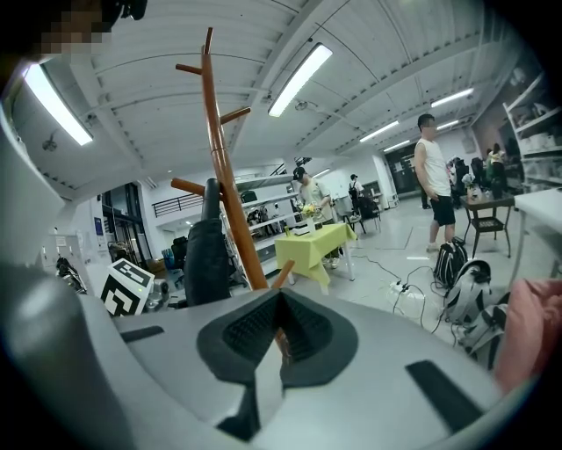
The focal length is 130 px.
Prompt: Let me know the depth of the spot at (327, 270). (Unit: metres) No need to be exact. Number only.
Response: 1.96

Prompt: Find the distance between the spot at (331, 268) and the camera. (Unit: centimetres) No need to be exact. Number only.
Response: 197

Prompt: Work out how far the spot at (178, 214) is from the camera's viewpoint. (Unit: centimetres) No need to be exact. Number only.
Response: 576

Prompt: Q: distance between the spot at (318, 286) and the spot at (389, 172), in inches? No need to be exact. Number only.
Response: 227

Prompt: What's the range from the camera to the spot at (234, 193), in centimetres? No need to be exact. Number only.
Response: 22

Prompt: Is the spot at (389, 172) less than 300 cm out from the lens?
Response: No.

